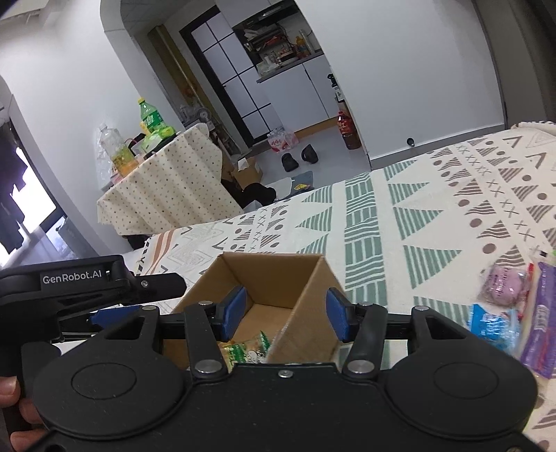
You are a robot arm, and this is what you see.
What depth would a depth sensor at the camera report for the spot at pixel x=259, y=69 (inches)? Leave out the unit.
96.2
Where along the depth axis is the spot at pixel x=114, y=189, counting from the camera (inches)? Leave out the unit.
30.8
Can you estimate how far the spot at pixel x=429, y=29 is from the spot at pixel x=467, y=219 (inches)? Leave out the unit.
48.9
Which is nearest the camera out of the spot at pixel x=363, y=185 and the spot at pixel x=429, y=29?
spot at pixel x=363, y=185
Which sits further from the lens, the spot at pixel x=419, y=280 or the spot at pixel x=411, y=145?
spot at pixel x=411, y=145
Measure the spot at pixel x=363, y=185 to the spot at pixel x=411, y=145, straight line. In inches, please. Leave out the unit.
41.7
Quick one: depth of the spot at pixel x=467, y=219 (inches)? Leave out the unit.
11.2
